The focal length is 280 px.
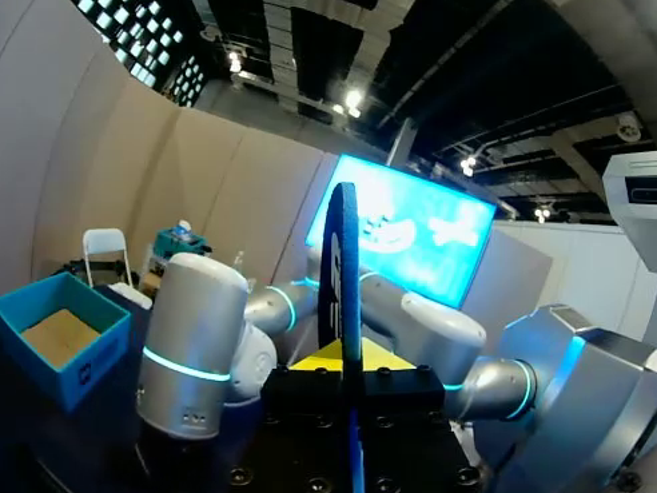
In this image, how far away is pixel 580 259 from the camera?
1.786 metres

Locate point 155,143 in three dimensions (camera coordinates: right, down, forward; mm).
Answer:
(-1792, -1003, 2351)

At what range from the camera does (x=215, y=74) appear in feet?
23.002

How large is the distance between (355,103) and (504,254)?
5.795 m

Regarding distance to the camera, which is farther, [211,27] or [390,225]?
[211,27]

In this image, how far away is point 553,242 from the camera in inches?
85.83

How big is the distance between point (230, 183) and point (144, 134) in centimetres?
108.0

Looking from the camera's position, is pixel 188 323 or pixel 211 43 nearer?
pixel 188 323

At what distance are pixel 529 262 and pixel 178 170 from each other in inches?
134.46

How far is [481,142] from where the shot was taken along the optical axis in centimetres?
578.6

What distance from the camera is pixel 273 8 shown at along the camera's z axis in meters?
4.062

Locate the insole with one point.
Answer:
[345, 291]

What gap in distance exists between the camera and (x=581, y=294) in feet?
5.399

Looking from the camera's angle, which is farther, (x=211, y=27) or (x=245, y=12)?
(x=211, y=27)

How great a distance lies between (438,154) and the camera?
276.45 inches

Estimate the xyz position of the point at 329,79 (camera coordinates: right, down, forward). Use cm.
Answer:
(-6.3, -405.0, 603.1)

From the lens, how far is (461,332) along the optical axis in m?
0.330

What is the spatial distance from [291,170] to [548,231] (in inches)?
104.16
